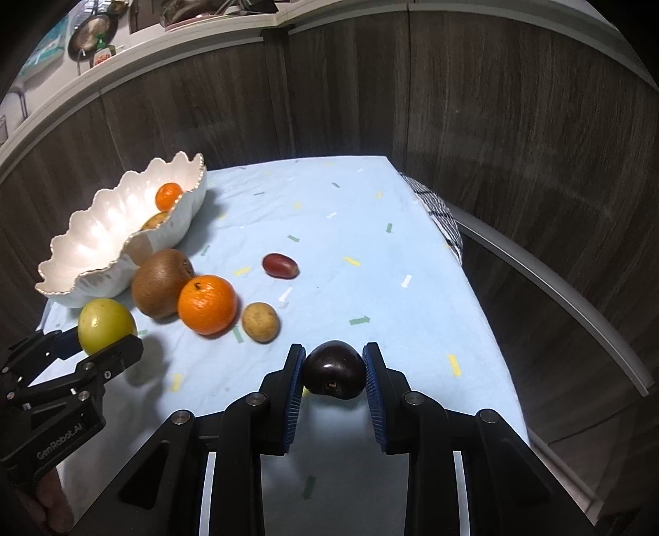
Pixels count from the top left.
Prompt: Find the true width of the small tan round fruit at (259, 317). In inches, please. Number only.
Response: 1.0

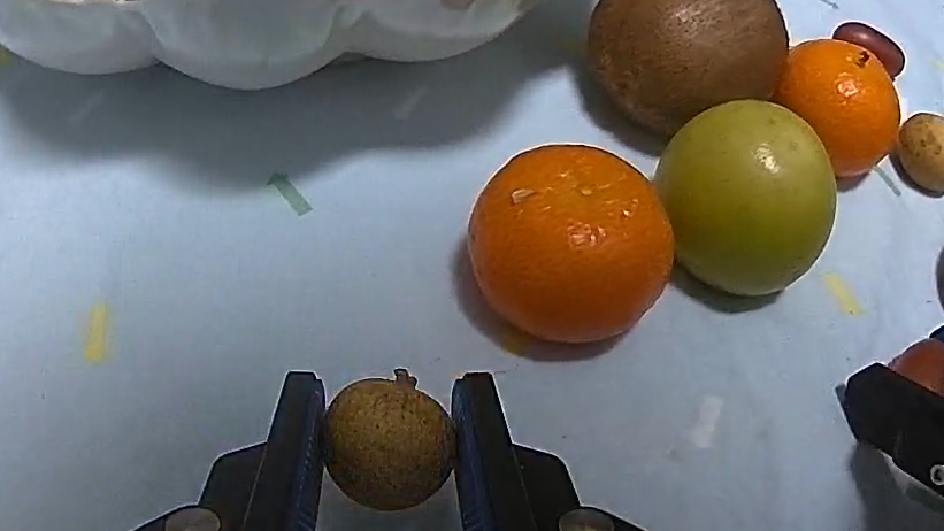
Prompt: Find the true width of the small yellow-brown round fruit at (385, 431). In inches, please. Number only.
Response: 0.9

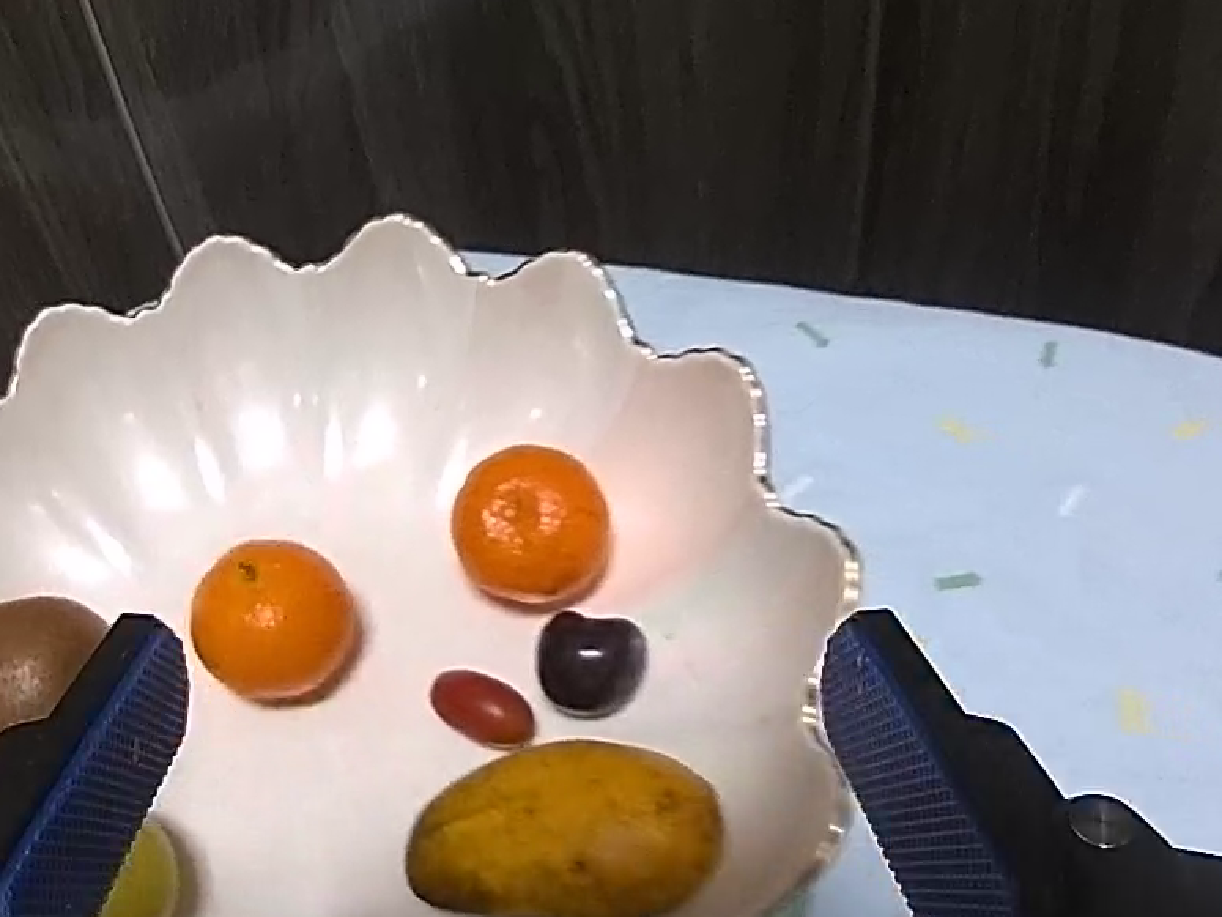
Prompt: Find the true width of the orange at (528, 514). In inches, please. Number only.
Response: 1.7

